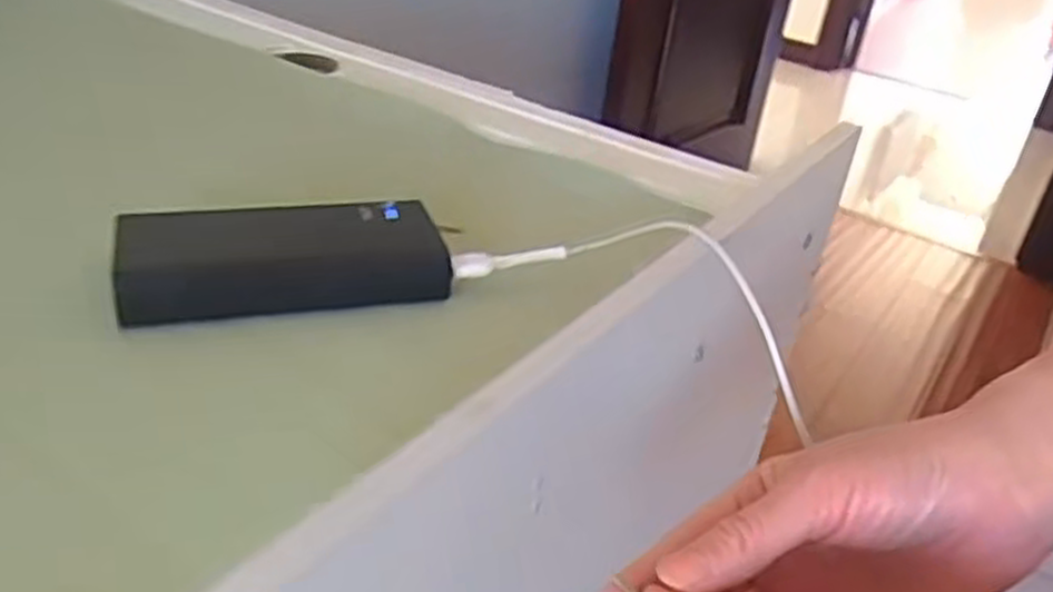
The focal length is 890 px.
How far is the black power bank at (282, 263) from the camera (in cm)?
40.8
